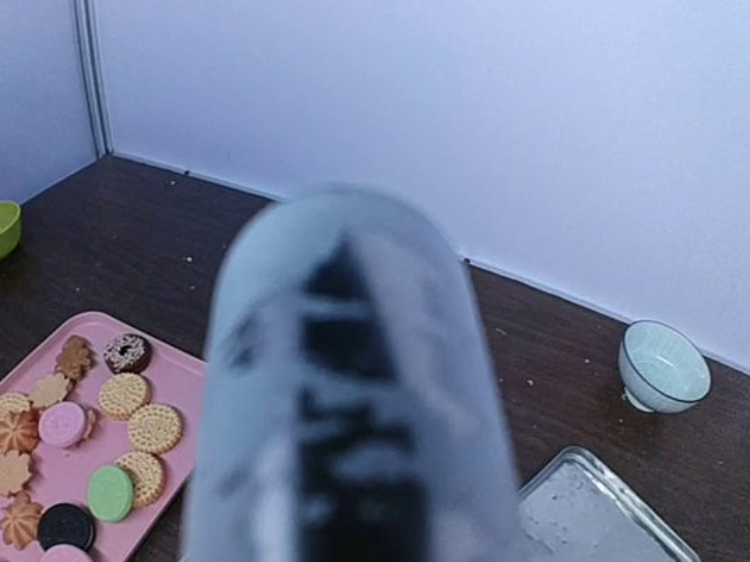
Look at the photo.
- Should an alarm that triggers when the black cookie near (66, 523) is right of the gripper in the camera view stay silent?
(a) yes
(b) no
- (a) yes
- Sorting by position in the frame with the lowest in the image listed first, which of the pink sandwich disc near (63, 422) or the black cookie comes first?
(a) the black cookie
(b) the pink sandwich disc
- (a) the black cookie
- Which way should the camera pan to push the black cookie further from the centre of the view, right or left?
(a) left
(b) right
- (b) right
